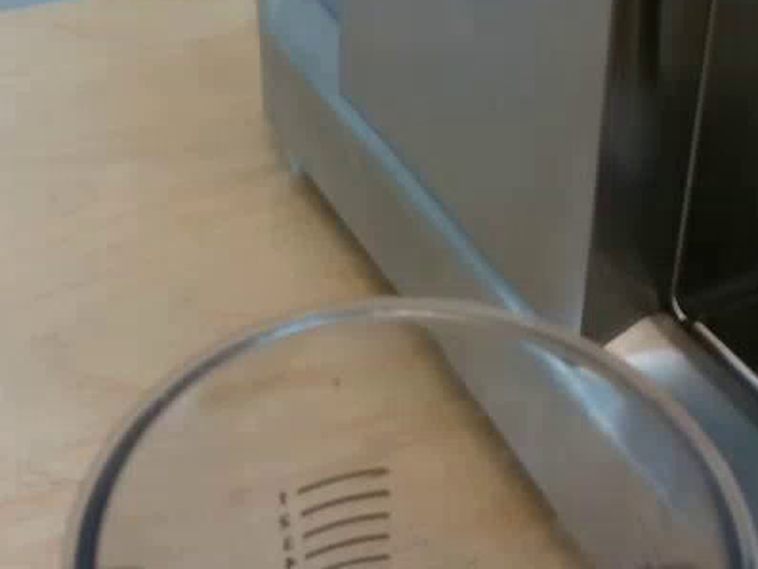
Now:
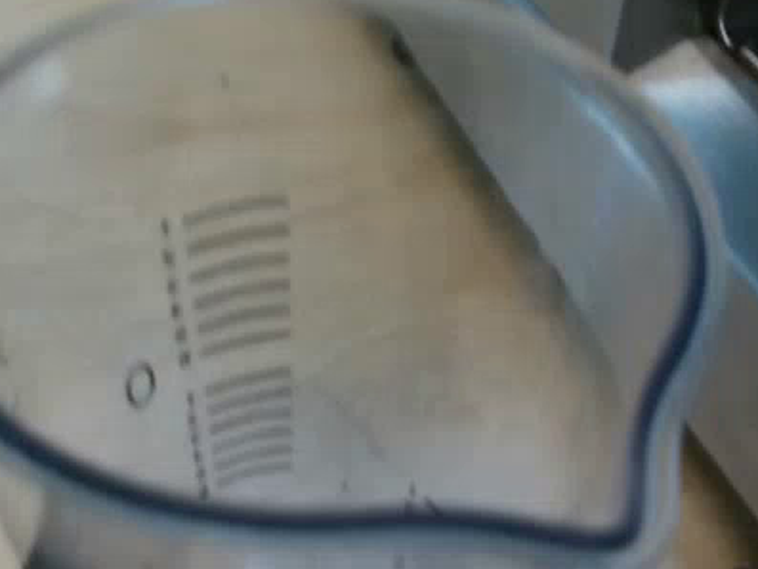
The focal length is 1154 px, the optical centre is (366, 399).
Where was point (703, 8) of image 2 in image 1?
[658, 289]
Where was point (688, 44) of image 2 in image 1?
[647, 321]
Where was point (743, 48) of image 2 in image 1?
[696, 322]
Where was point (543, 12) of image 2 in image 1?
[518, 295]
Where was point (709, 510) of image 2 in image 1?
out of view
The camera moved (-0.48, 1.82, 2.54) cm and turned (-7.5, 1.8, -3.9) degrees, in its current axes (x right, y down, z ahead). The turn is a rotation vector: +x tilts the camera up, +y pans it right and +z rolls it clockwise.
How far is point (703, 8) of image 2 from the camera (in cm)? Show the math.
Same point in image 1: (658, 289)
Lens distortion: small
Corrected for the turn = (658, 289) rotated by (7.5, -1.8, 3.9) degrees = (637, 155)
Disparity in y = 155 − 8 = 147 px
Pixels from centre = 155 − 399 = -244 px
Depth = (focal length × move down − pixels from centre × move ahead) / disparity = (1154 × 1.82 − (-244) × 2.54) / 147 = (2100.28 − (-619.76)) / 147 = 2720.04 / 147 = 18.5 cm
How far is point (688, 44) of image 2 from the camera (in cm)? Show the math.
Same point in image 1: (647, 321)
Lens distortion: small
Corrected for the turn = (647, 321) rotated by (7.5, -1.8, 3.9) degrees = (623, 187)
Disparity in y = 187 − 44 = 143 px
Pixels from centre = 187 − 399 = -212 px
Depth = (focal length × move down − pixels from centre × move ahead) / disparity = (1154 × 1.82 − (-212) × 2.54) / 143 = (2100.28 − (-538.48)) / 143 = 2638.76 / 143 = 18.5 cm
